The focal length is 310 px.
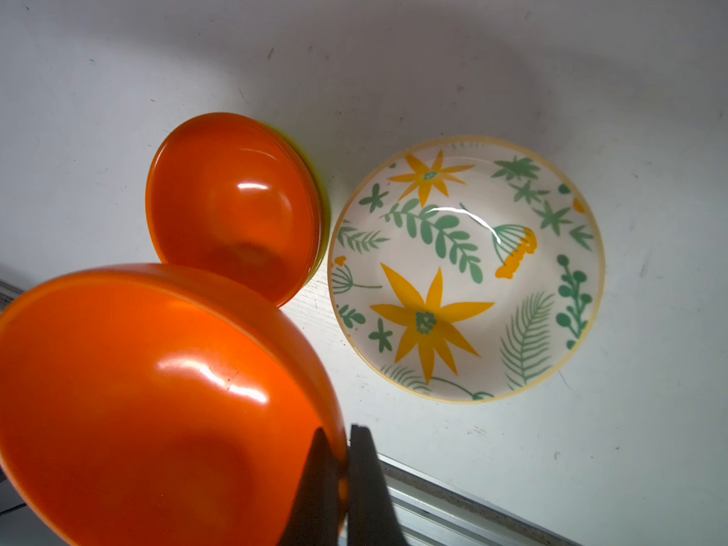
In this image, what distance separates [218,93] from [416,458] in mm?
342

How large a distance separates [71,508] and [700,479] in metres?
0.40

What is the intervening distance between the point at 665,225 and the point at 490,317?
0.13 metres

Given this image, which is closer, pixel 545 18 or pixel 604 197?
pixel 545 18

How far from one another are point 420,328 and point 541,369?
65 mm

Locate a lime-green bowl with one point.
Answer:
(326, 222)

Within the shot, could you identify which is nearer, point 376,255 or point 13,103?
point 376,255

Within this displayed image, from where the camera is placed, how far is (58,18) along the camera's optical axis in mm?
231

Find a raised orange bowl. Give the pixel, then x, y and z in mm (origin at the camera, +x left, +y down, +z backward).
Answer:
[139, 401], at (88, 47, -113)

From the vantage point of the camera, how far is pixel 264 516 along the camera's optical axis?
0.378ft

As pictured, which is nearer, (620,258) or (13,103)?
(620,258)

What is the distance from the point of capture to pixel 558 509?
0.934 ft

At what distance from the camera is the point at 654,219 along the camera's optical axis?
0.694ft

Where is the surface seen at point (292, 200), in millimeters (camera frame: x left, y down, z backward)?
(50, -47, -207)

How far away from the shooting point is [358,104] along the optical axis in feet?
0.71

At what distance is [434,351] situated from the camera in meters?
0.19

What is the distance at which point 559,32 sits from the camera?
0.628 feet

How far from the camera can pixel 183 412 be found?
4.74 inches

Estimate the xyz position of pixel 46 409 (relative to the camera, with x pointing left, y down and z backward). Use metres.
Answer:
(0.108, 0.043, -0.095)
